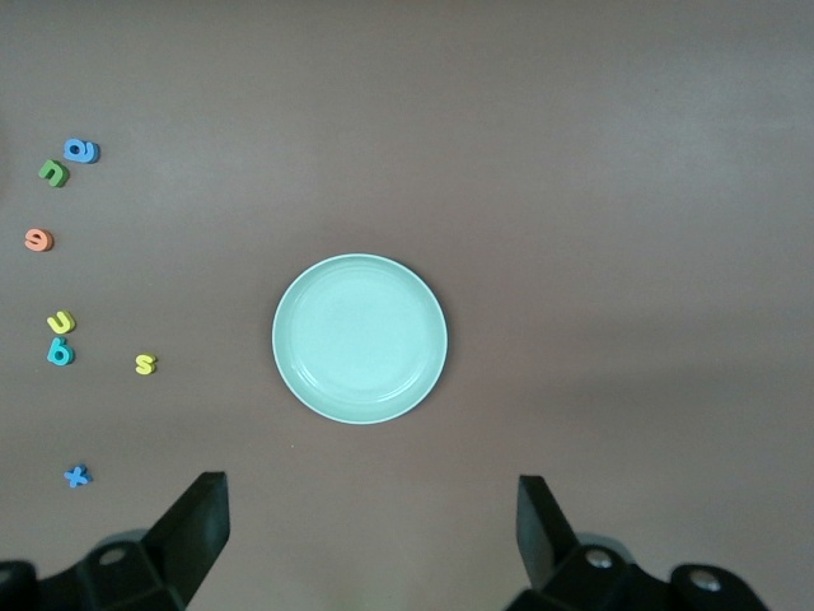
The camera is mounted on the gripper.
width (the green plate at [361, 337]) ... 20.0 cm
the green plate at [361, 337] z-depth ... 57.8 cm
